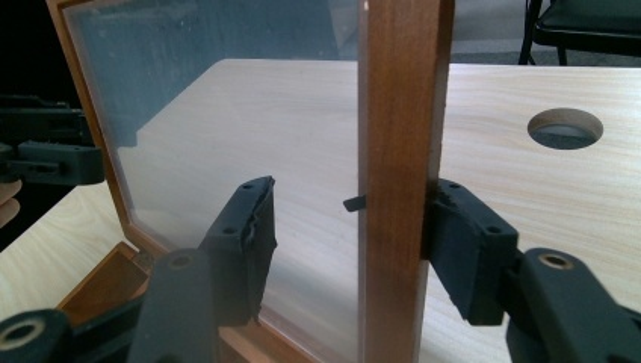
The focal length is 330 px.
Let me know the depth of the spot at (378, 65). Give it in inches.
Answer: roughly 2.9 in
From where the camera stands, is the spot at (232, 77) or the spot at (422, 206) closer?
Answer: the spot at (422, 206)
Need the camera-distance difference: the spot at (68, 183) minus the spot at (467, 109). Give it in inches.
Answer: roughly -4.5 in
